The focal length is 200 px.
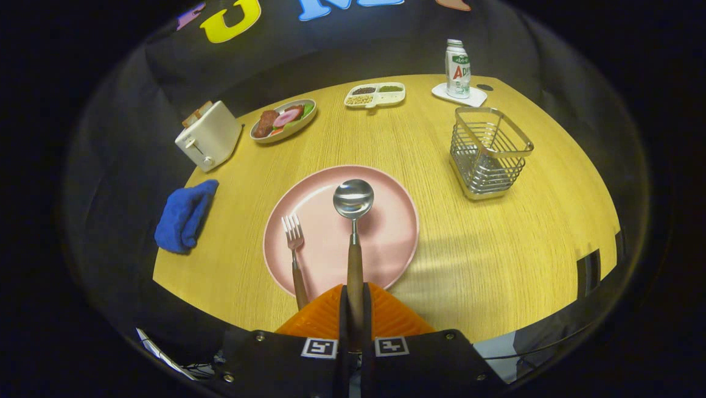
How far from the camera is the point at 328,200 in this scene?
0.282m

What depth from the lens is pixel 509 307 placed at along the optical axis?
13.0cm

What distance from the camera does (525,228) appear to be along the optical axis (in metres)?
0.178

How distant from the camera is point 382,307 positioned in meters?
0.103

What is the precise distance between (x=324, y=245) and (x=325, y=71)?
70.0cm

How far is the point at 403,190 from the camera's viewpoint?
0.760 feet

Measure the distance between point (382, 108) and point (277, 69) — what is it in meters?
0.494

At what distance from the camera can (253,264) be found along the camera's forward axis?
0.842ft

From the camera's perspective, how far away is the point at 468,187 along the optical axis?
22.0 centimetres

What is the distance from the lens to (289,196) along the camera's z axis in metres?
0.281

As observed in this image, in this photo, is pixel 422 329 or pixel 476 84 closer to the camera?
pixel 422 329

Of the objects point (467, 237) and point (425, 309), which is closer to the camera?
point (425, 309)

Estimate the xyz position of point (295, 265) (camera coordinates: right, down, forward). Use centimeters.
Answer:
(-6.9, 9.0, 21.6)

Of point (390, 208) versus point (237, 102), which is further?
point (237, 102)

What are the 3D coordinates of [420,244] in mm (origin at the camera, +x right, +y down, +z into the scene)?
(77, 59, 214)

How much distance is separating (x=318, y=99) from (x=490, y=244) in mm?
645

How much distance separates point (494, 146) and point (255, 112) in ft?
2.780
